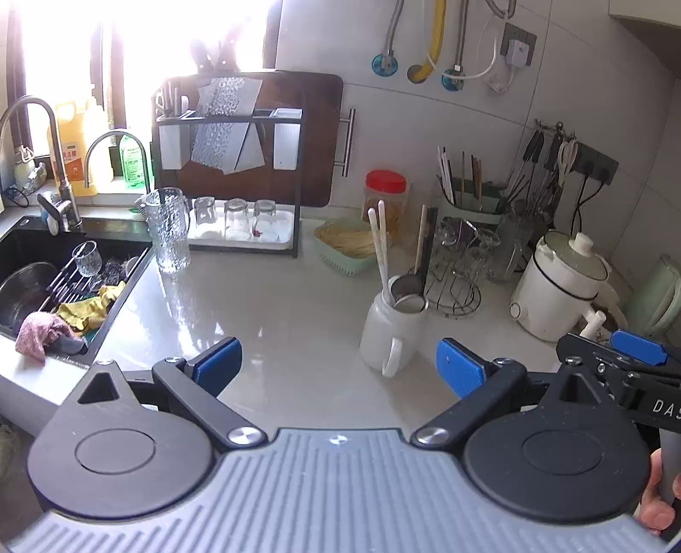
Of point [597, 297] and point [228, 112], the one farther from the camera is point [597, 297].
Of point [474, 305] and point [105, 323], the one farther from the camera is point [474, 305].
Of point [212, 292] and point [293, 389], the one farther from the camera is point [212, 292].
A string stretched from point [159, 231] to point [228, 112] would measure 0.254 metres.
